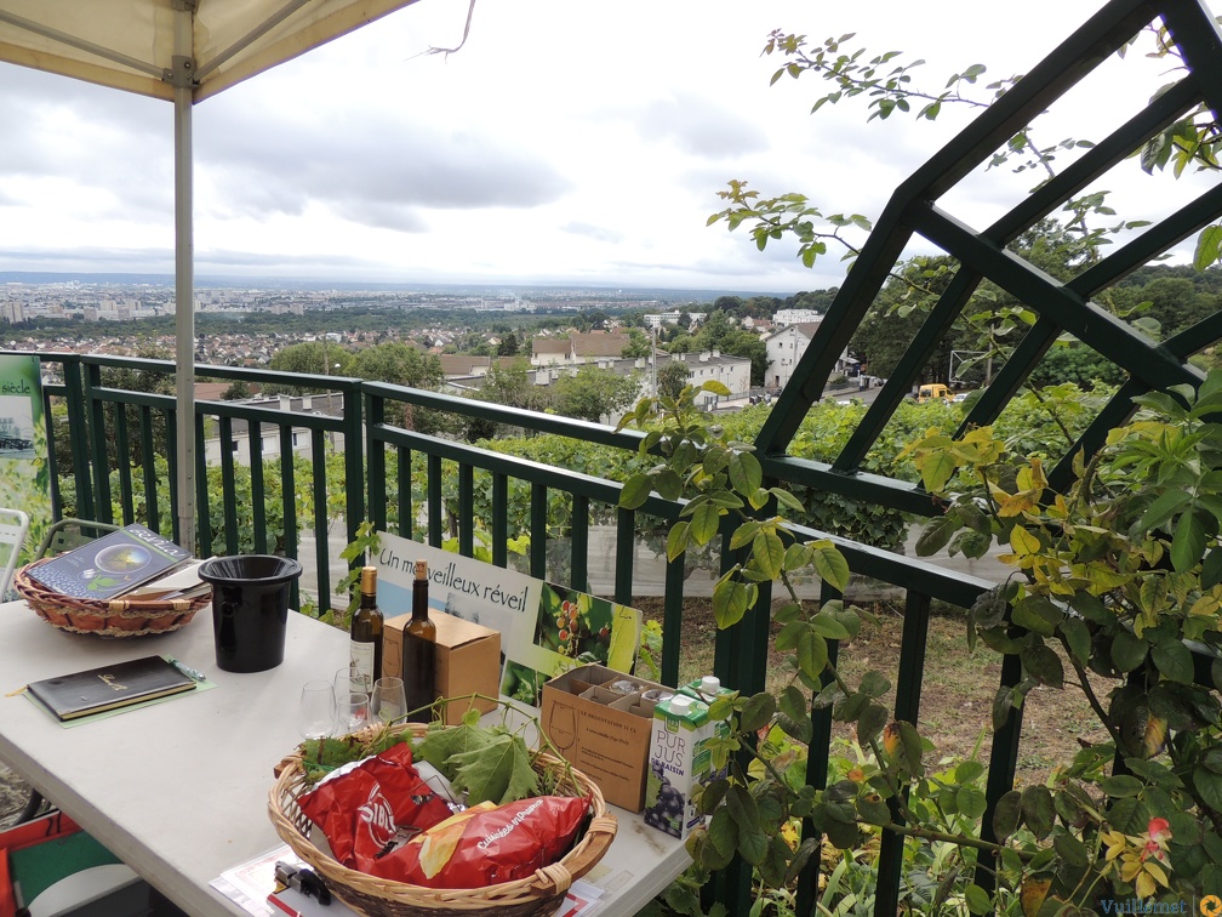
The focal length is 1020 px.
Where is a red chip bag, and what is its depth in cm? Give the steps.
Pixel: (486, 846)
Edges: (369, 872), (584, 815)
Apparent size = √((584 − 369)² + (872 − 815)²) = 222 px
Real size ≈ 26.2 cm
Depth = focal length × real size ÷ apparent size = 1020 × 26.2 ÷ 222 = 120.4 cm
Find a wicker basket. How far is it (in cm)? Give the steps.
Pixel: (106, 611)
Edges: (17, 592), (193, 616)
Apparent size = √((193 − 17)² + (616 − 592)²) = 178 px
Real size ≈ 32.5 cm
Depth = focal length × real size ÷ apparent size = 1020 × 32.5 ÷ 178 = 186.2 cm
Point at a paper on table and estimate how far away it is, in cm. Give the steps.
Pixel: (127, 707)
Edges: (12, 693), (212, 682)
Apparent size = √((212 − 12)² + (693 − 682)²) = 200 px
Real size ≈ 34.5 cm
Depth = focal length × real size ÷ apparent size = 1020 × 34.5 ÷ 200 = 175.9 cm
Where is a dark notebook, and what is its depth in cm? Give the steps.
Pixel: (110, 687)
Edges: (36, 699), (188, 675)
Apparent size = √((188 − 36)² + (699 − 675)²) = 154 px
Real size ≈ 25.6 cm
Depth = focal length × real size ÷ apparent size = 1020 × 25.6 ÷ 154 = 169.6 cm
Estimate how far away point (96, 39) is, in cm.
240.1
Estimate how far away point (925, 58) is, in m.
1.93
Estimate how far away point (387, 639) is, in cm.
170.8
